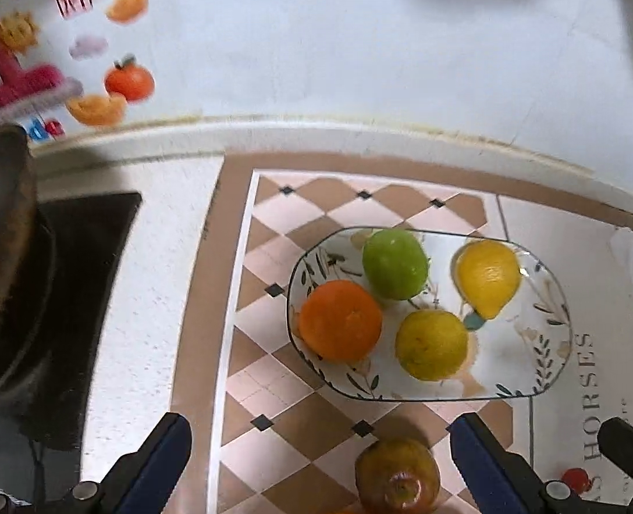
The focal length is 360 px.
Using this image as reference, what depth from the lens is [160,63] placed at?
1.013 feet

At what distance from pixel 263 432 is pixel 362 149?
319 mm

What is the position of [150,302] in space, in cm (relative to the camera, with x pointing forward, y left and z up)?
(31.7, 16.0, -3.9)

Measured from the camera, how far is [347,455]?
0.831 ft

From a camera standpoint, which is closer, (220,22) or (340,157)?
(220,22)

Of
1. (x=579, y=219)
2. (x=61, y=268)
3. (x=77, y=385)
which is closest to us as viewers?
(x=77, y=385)

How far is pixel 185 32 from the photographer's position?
0.28m

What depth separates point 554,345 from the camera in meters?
0.28

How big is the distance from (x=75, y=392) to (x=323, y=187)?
332 millimetres

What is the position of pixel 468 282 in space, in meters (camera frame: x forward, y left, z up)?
(0.284, -0.128, -0.019)

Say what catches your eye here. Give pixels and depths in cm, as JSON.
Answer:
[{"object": "brownish apple", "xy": [397, 479], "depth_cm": 19.8}]

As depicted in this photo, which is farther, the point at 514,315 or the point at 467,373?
the point at 514,315

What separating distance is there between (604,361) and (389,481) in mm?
296

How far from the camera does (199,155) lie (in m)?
0.41

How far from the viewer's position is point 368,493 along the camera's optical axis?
0.667ft

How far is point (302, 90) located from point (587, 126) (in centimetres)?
34.0

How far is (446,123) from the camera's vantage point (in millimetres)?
373

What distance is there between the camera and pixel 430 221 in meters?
0.37
